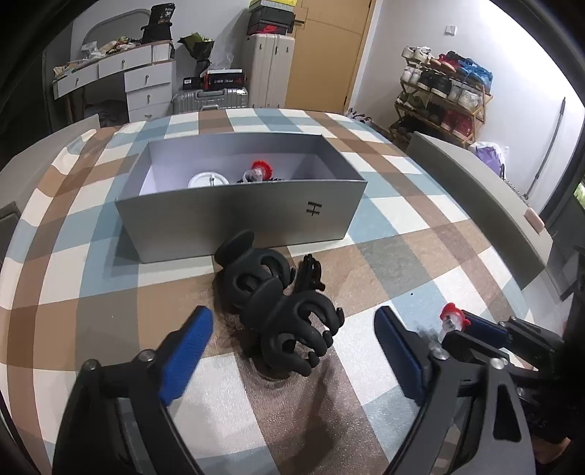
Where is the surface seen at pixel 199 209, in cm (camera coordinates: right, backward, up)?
(-6.1, -13.6, 2.6)

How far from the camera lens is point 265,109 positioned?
461 mm

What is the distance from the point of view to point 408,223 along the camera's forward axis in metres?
0.247

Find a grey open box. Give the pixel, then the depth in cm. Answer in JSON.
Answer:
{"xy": [242, 216], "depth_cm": 15.3}

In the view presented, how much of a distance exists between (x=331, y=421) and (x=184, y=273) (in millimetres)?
146

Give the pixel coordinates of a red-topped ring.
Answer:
(260, 170)

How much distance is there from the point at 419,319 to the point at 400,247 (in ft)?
0.267

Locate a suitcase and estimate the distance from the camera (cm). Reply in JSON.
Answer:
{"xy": [211, 101], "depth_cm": 106.3}

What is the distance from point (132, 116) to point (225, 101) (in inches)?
28.28

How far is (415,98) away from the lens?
1.185 metres

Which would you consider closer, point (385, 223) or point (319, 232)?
point (319, 232)

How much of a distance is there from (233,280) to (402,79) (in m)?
1.785

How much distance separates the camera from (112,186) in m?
0.212

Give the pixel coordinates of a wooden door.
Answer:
[326,55]

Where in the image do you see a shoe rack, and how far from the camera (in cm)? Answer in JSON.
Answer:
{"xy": [442, 98], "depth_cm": 94.4}

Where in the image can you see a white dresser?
[138, 80]

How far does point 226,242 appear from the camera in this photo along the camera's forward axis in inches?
5.03

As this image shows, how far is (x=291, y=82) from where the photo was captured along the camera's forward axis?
1.730 meters

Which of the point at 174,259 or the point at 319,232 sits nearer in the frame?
the point at 174,259

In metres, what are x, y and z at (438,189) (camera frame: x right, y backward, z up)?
(0.265, -0.338, 0.109)

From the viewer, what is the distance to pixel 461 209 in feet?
1.029

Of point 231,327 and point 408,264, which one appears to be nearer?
point 231,327

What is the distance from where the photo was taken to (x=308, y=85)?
1.804 m
